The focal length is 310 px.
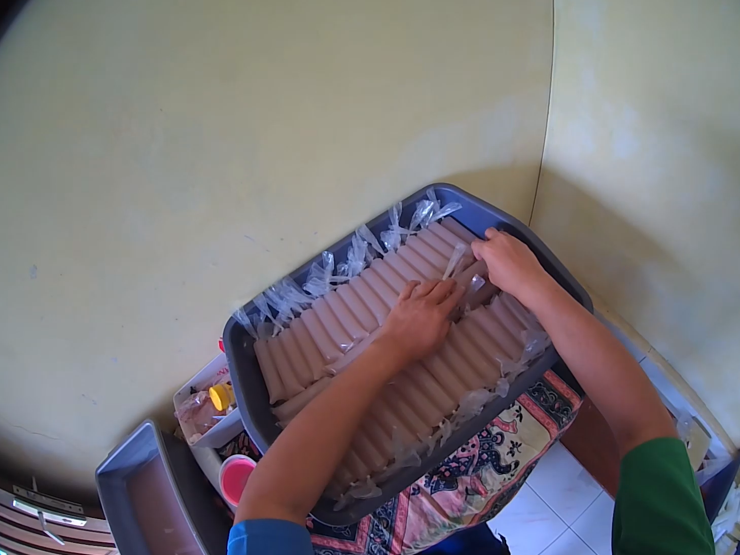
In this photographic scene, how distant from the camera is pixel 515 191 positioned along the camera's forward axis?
2.534ft

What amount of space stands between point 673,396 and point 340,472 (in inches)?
39.71

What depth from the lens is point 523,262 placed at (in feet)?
1.262

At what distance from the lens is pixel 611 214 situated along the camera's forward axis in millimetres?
622

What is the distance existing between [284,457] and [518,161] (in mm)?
775

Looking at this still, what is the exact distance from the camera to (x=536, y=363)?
338 millimetres

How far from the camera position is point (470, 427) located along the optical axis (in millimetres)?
313

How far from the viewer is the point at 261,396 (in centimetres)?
42.6

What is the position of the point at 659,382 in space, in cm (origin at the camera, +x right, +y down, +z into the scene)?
(88.1, 31.0, 59.9)

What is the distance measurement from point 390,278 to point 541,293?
25.2 cm

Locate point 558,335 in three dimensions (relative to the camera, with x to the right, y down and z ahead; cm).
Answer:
(23.1, 7.0, 32.8)

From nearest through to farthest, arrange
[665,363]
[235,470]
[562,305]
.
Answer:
[562,305] → [235,470] → [665,363]

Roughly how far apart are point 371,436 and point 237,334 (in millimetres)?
266

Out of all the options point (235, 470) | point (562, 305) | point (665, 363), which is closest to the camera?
point (562, 305)

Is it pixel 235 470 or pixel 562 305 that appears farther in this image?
pixel 235 470

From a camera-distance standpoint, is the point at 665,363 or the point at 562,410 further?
the point at 665,363

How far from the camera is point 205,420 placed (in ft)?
1.590

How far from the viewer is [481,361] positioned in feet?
1.341

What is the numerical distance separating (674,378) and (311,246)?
110.5 centimetres

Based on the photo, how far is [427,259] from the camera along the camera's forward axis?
525 millimetres

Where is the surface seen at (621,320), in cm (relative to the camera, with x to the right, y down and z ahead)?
(77.2, 12.2, 72.5)

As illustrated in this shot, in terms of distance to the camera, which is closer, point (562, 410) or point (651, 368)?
point (562, 410)

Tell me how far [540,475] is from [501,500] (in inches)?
24.85
